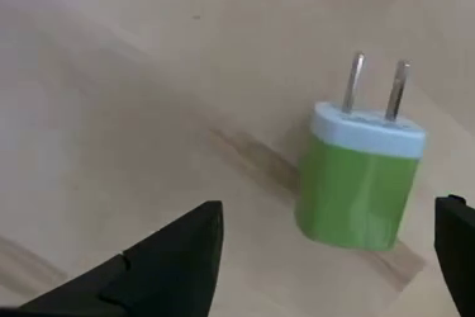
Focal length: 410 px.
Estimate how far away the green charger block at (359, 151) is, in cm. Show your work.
Actual size ~ 3.3 cm
Edge pixels: (309, 140), (418, 164)
Size in pixels = sqrt((418 - 309)**2 + (164 - 140)**2) = 112 px
Distance = focal length * actual size / size in pixels = 410 * 3.3 / 112 = 12.1 cm
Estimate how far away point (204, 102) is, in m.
0.13
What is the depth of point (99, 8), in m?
0.12
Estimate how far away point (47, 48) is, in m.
0.12
